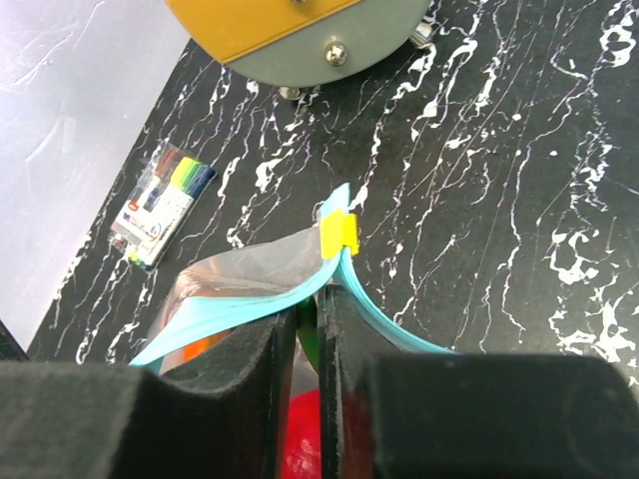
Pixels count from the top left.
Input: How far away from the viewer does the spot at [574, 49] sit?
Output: 14.5in
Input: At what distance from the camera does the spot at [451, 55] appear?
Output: 16.8in
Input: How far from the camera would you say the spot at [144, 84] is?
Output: 25.6in
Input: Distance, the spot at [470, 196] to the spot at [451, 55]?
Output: 6.3in
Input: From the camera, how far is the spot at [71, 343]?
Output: 20.8in
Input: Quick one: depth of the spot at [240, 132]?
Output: 20.8in
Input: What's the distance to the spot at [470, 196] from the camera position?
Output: 14.3in
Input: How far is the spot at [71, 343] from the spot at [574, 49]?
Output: 24.4in
